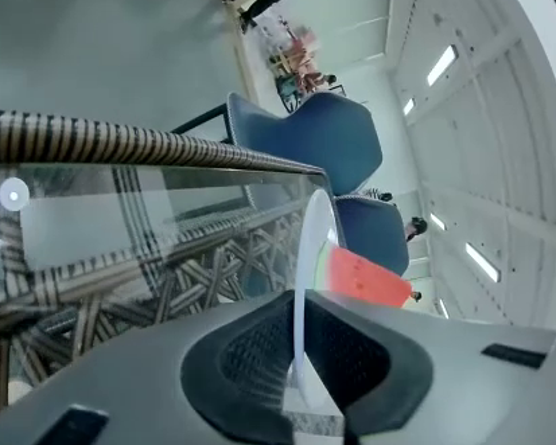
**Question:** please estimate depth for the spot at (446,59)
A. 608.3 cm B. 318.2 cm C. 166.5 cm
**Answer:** C. 166.5 cm

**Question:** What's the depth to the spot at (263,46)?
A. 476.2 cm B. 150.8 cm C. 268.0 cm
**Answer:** C. 268.0 cm

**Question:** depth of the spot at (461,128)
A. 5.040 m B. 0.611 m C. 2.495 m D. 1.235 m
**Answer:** C. 2.495 m

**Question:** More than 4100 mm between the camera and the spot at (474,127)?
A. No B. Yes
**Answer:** A. No

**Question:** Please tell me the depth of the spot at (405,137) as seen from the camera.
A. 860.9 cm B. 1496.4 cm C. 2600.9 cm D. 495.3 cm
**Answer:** D. 495.3 cm

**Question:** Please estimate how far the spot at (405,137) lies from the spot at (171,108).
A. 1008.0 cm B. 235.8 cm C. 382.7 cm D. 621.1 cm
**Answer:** D. 621.1 cm

